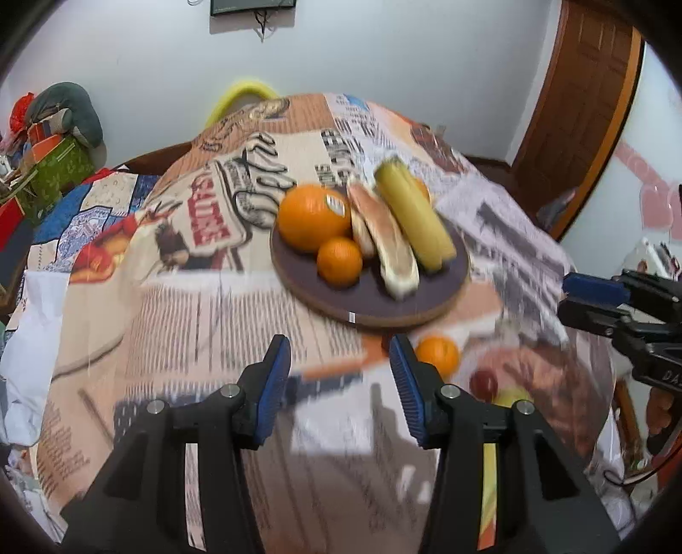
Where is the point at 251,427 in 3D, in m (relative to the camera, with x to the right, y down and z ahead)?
(-0.027, 0.045, 0.064)

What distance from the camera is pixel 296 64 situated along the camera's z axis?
3.312ft

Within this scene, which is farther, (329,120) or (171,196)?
(329,120)

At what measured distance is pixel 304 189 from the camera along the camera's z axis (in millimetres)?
215

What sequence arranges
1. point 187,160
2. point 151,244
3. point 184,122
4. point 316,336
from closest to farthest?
point 316,336
point 151,244
point 187,160
point 184,122

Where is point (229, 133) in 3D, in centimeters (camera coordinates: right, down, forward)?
(-24.3, -30.5, 46.9)

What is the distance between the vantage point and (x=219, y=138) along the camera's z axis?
0.469m

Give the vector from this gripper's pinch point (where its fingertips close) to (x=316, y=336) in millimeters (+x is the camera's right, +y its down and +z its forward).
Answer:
(-19, 11, 58)

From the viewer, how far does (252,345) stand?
0.175 meters

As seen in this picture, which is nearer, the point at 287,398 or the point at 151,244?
the point at 287,398

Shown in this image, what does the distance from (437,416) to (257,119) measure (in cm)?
58.5

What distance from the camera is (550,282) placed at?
276 mm

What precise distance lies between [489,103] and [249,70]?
165.3cm

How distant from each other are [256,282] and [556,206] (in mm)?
1890

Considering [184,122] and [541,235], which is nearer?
[541,235]

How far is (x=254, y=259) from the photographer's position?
0.227 meters

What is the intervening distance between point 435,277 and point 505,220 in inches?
8.68

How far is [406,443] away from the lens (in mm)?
138

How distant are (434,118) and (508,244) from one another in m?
1.613

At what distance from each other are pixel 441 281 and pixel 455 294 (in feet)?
0.076

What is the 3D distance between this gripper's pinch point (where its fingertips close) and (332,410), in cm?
5.7

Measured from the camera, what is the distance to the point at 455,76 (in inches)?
47.82

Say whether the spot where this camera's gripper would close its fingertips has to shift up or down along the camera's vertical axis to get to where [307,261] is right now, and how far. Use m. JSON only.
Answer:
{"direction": "up", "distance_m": 0.047}

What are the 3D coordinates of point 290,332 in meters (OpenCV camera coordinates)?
(-0.038, 0.042, 0.187)

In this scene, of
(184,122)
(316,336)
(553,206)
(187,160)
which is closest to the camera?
(316,336)

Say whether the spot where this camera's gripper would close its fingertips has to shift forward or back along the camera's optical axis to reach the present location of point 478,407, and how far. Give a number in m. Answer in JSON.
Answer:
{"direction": "back", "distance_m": 0.065}

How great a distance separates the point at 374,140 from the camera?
485 millimetres
